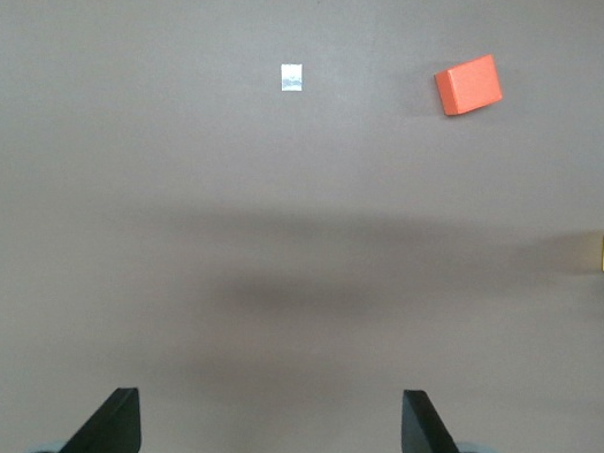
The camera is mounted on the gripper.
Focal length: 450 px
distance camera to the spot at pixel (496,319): 58 cm
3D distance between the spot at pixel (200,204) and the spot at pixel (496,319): 41 cm
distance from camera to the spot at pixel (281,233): 56 cm
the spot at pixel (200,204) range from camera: 55 cm
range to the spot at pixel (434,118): 53 cm
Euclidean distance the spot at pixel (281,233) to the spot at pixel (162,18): 28 cm
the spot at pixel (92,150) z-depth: 54 cm
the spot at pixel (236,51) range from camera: 51 cm
